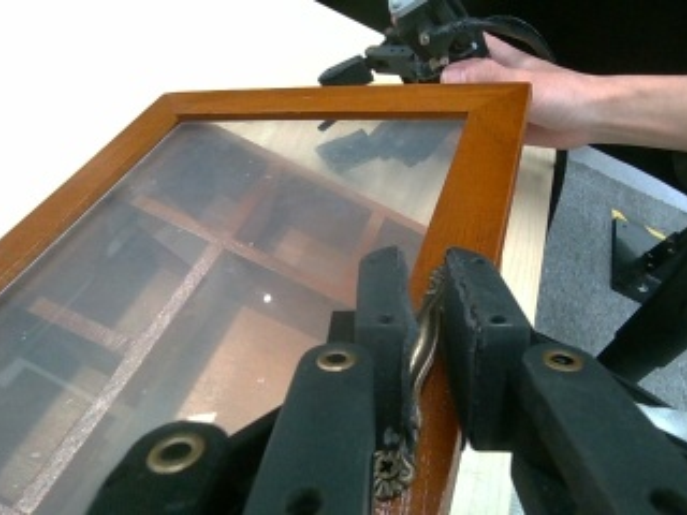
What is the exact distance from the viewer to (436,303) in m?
0.108

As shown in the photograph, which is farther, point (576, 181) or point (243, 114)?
point (576, 181)

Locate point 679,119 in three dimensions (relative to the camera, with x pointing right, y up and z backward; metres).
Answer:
(0.233, 0.096, -0.304)

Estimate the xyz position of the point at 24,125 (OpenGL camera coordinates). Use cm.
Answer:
(-19.5, 8.1, -29.9)

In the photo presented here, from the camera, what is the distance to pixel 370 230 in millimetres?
189

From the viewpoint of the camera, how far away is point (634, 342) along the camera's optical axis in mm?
470

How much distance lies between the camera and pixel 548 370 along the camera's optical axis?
0.068 m

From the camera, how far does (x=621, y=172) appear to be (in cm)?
158.7

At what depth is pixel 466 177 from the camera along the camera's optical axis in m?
0.180

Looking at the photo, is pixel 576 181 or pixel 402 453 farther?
pixel 576 181

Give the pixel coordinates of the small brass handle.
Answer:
(417, 350)

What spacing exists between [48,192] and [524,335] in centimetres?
29.0

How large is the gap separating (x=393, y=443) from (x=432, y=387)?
0.064 ft

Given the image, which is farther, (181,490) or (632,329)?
(632,329)

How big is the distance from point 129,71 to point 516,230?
1.029ft

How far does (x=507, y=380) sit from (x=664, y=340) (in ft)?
1.575

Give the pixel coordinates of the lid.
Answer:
[247,267]

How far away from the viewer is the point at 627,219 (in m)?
1.484

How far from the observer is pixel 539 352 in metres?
0.072
